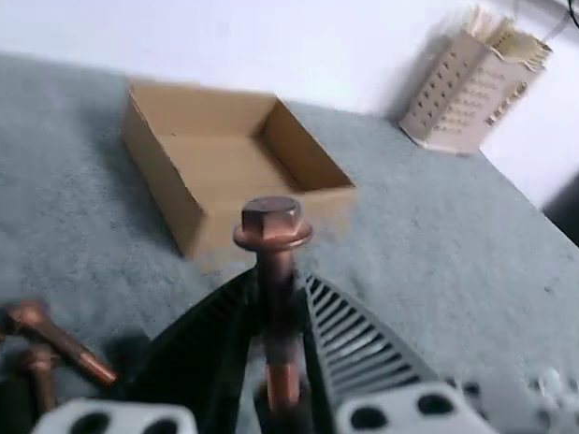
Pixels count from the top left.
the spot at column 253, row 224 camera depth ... 110 mm.
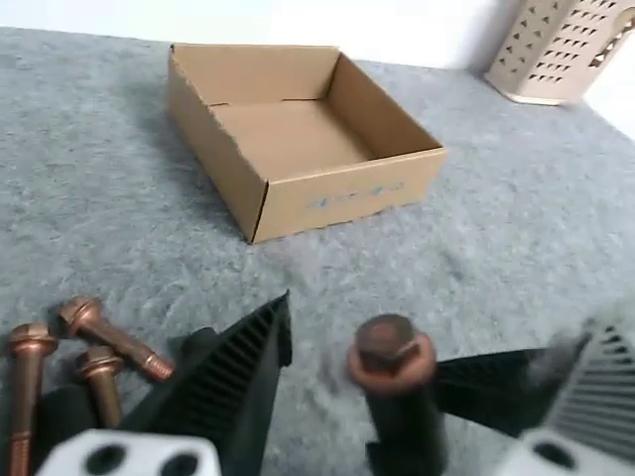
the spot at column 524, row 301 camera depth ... 280 mm.
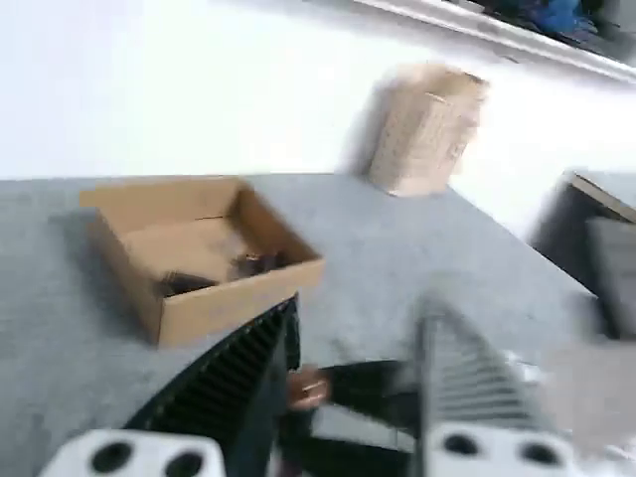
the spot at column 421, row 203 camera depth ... 626 mm.
